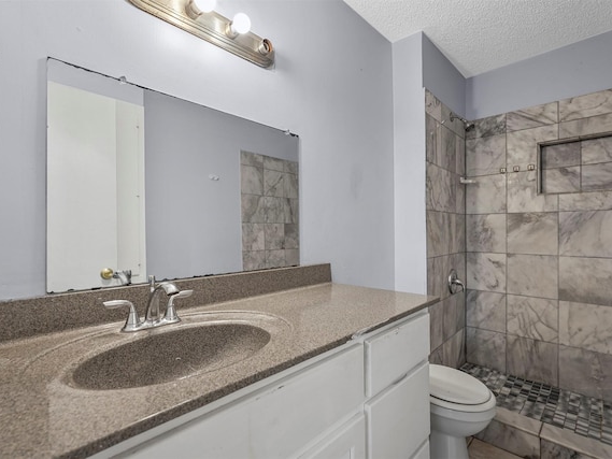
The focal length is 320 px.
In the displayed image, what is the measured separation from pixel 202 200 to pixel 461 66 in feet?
7.90

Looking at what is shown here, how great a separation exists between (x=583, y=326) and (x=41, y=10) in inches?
124

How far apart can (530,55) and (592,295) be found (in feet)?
5.81

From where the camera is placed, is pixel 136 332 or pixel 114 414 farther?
pixel 136 332

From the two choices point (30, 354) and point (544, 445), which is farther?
point (544, 445)

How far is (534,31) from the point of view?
6.84 feet

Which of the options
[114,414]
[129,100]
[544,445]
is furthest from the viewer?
[544,445]

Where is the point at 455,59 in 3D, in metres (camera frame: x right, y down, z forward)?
(1.14, -1.29, 2.42)

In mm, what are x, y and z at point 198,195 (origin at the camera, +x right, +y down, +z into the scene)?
(-402, -129, 1178)

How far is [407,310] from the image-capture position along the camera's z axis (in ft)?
3.55

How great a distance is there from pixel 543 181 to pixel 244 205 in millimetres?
2289

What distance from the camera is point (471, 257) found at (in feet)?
8.73

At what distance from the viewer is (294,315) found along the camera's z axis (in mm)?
1018

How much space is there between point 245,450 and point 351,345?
0.39 meters

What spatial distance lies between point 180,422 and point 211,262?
2.32 ft

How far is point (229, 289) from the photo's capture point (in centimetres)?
121

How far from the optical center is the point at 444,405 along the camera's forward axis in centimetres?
142

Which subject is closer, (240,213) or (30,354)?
(30,354)

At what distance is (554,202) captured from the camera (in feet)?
7.49

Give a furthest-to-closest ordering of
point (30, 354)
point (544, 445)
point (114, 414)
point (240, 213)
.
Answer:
point (544, 445) → point (240, 213) → point (30, 354) → point (114, 414)

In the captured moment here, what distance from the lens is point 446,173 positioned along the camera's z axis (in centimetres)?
235

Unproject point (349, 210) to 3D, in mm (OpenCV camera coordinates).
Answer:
(245, -111, 1818)

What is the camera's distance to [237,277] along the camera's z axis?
1.24m
